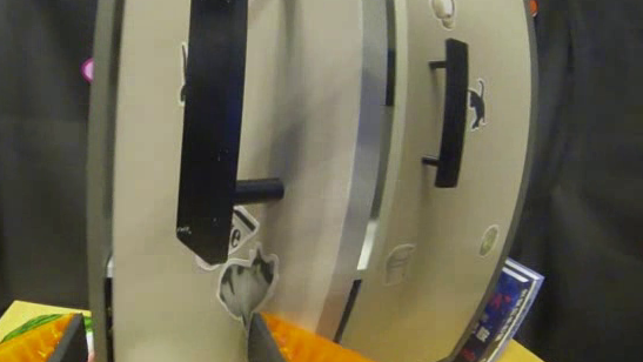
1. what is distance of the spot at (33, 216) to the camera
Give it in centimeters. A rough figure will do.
about 55 centimeters
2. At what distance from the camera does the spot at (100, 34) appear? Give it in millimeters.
about 243 millimeters
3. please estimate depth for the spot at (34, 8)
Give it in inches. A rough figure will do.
about 18 inches
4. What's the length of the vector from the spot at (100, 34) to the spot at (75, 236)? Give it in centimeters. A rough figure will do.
about 52 centimeters
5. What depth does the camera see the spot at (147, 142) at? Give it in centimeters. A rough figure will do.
about 23 centimeters
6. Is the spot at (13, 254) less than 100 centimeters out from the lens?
yes
